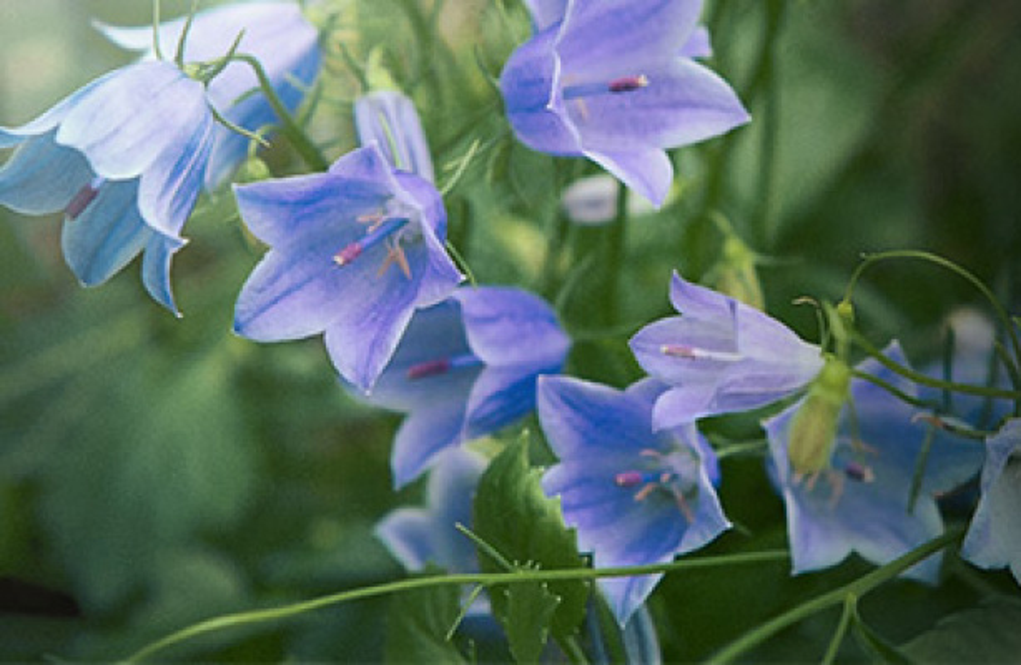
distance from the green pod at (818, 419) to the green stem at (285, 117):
0.077 m
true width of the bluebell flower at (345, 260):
0.028 m
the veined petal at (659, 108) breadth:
0.011 m
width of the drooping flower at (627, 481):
0.026 m
